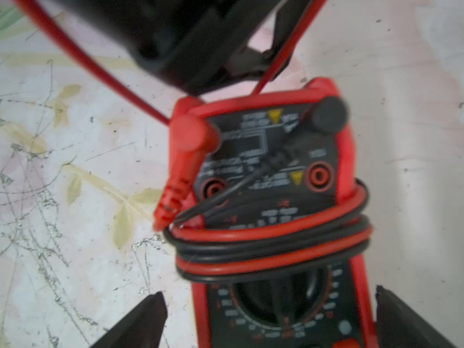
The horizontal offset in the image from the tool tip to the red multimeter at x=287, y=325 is 1 cm to the right.
